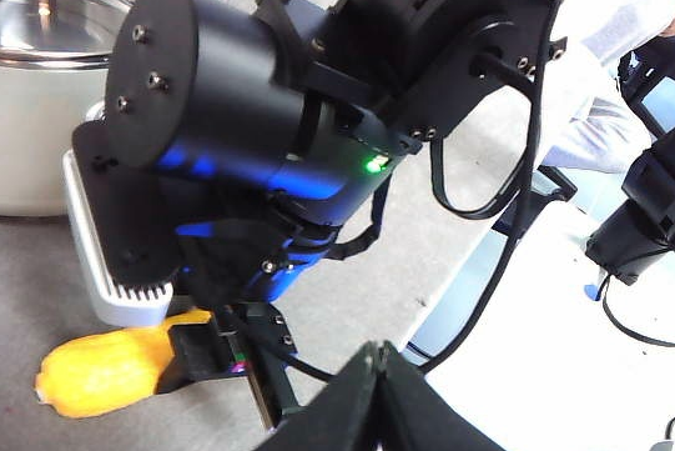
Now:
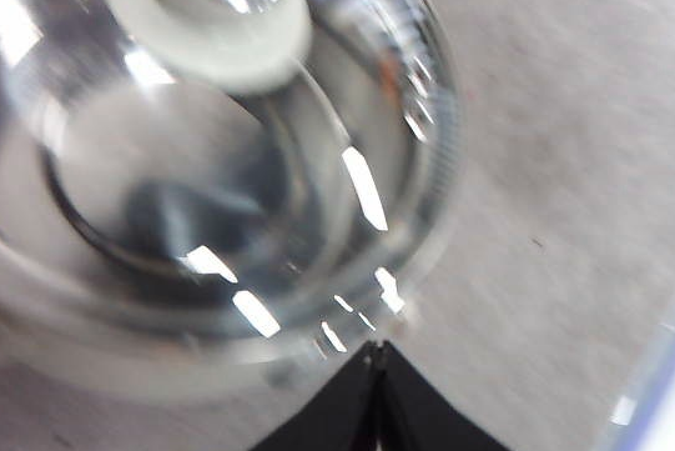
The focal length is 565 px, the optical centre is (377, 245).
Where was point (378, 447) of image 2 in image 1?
on the gripper
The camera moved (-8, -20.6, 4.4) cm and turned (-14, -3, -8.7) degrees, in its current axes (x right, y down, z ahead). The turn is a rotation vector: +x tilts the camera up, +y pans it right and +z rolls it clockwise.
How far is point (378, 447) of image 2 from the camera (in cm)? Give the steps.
Same point in image 1: it moves with the camera, so can't triangulate
Depth ~ 12.2 cm
